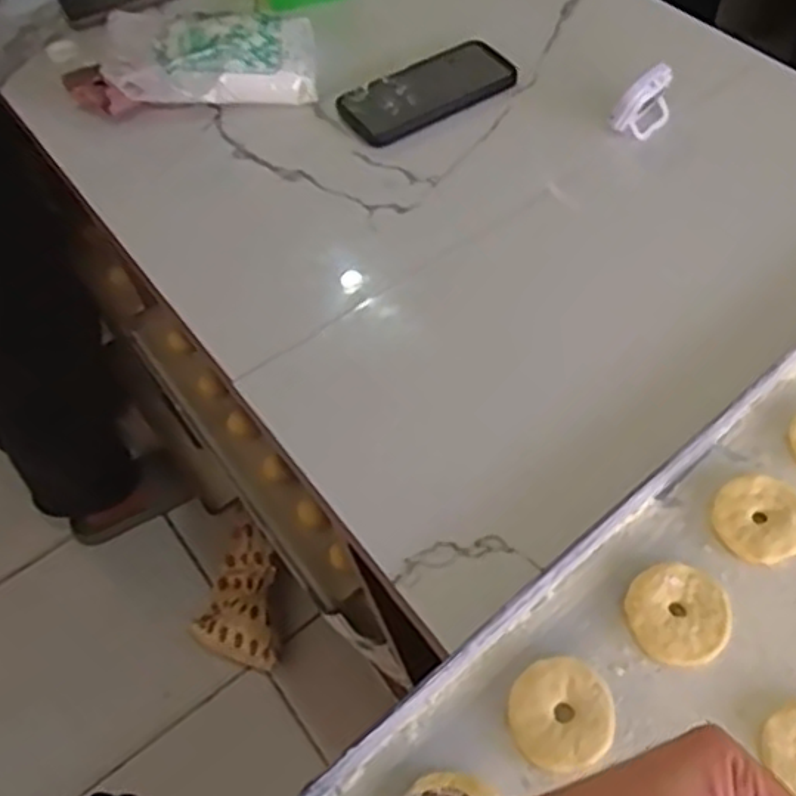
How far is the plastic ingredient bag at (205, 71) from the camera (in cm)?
84.0
